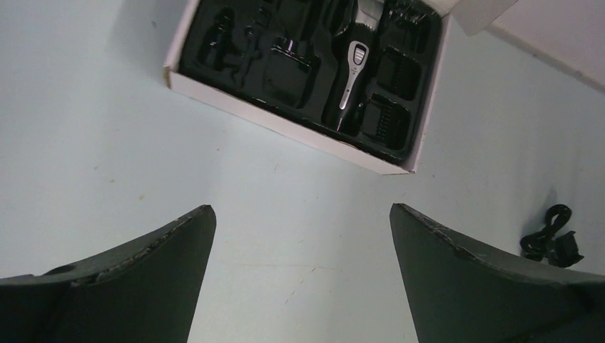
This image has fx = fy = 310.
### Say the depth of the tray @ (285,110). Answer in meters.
About 0.295 m.

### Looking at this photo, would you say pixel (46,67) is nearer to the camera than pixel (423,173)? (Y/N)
Y.

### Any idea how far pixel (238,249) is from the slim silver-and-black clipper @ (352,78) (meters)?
About 0.219 m.

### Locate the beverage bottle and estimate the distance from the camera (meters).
I'd need a view that shows the beverage bottle, and this one doesn't.

